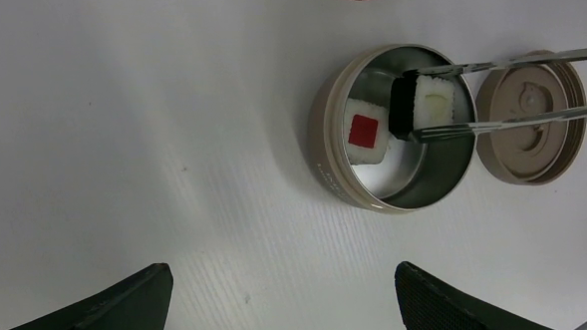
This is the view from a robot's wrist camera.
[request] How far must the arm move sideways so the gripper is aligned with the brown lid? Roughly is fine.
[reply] right by 0.23 meters
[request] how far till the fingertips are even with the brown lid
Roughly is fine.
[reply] 0.20 meters
